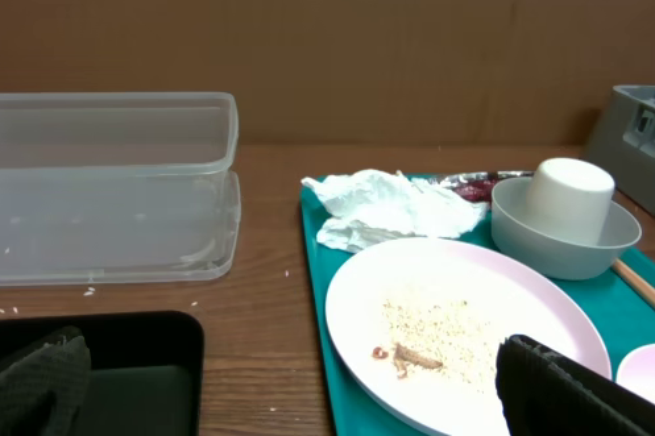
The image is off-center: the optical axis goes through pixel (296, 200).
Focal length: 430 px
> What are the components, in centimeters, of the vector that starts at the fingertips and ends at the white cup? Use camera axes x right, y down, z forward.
(22.5, -4.5, 24.7)
